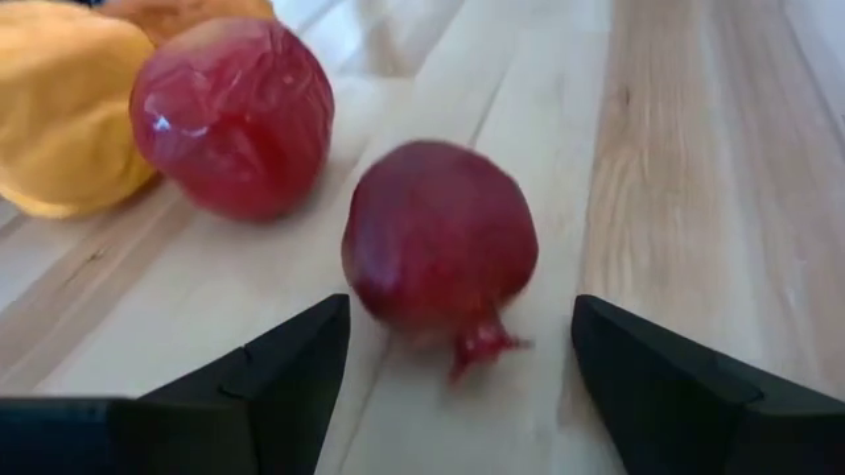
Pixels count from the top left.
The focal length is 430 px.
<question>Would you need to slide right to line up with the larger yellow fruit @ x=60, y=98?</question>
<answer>No</answer>
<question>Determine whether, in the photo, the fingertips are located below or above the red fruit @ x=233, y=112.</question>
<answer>Below</answer>
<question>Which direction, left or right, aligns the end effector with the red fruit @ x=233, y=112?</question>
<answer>Left</answer>
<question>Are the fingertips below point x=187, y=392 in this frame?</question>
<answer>No</answer>
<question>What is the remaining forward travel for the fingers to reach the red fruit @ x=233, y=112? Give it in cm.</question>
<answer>3.1 cm</answer>
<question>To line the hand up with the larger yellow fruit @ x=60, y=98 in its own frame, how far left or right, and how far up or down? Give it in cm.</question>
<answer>Left by 12.9 cm and up by 5.0 cm</answer>
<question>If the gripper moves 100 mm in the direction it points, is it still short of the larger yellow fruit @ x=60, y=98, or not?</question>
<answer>No</answer>
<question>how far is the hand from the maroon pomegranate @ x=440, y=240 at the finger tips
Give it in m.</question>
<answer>0.029 m</answer>
